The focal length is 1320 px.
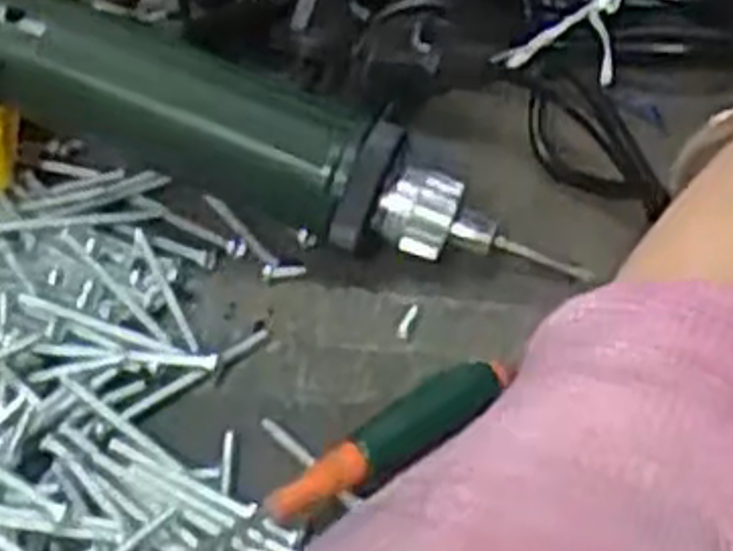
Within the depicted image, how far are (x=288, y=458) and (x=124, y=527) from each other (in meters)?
0.048

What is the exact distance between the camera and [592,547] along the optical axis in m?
0.191

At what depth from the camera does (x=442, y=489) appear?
0.204 m

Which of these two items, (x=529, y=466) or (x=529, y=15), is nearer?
(x=529, y=466)

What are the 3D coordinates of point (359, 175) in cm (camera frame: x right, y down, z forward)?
(-0.2, -3.1, 40.8)

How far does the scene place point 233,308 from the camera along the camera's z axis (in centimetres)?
41.5

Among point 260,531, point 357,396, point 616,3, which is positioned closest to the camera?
point 260,531

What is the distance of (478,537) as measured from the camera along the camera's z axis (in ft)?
0.640

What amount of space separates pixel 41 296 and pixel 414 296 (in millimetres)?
112

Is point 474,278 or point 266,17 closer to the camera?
point 474,278

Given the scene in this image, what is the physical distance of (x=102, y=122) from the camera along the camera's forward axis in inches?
16.23

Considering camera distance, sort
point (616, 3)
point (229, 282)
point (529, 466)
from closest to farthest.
1. point (529, 466)
2. point (229, 282)
3. point (616, 3)

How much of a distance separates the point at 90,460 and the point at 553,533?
0.192m

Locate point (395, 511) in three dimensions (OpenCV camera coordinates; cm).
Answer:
(0.5, 3.6, 20.5)

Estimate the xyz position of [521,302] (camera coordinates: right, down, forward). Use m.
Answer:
(0.048, 0.008, 0.404)

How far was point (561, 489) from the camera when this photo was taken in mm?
198

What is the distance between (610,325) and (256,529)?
14.2 centimetres

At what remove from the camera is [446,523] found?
0.198m

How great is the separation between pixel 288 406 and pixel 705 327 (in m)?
0.180

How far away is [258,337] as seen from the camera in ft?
1.308

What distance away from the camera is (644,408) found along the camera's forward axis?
21.0 cm

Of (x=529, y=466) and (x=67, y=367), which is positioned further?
(x=67, y=367)

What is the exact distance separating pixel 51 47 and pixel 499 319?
0.163 meters
